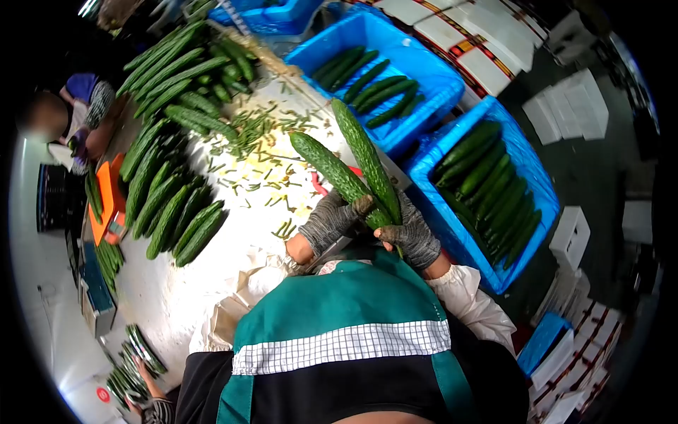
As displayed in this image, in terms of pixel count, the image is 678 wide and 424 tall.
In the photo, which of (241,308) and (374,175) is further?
(374,175)

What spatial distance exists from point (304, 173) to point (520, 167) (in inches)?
26.32

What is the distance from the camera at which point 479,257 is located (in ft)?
1.50

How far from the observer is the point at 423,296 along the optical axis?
223 millimetres

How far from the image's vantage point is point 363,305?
202 mm

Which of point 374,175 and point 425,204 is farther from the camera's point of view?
point 425,204

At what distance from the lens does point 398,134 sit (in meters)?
0.51

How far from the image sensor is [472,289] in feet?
0.95

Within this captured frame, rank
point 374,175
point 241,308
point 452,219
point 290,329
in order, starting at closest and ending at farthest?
1. point 290,329
2. point 241,308
3. point 374,175
4. point 452,219

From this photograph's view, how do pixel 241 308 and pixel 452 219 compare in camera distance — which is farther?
pixel 452 219

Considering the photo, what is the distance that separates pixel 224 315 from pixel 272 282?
3.47 inches

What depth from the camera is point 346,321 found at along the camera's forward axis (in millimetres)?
189

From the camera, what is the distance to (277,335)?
18.1 cm

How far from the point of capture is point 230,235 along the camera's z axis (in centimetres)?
48.4

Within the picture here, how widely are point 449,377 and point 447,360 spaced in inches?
0.70

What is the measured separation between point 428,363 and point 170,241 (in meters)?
0.61

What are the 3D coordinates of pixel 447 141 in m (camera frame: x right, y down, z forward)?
(0.265, -0.174, 0.460)

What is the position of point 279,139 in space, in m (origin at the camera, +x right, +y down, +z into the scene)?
(-0.136, -0.170, 0.465)

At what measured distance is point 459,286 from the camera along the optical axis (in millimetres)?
290

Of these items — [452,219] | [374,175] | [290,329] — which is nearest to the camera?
[290,329]

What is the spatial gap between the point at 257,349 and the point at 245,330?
0.126ft

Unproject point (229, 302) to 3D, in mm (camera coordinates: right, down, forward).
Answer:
(-156, 127, 263)

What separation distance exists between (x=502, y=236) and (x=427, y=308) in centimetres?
48.9
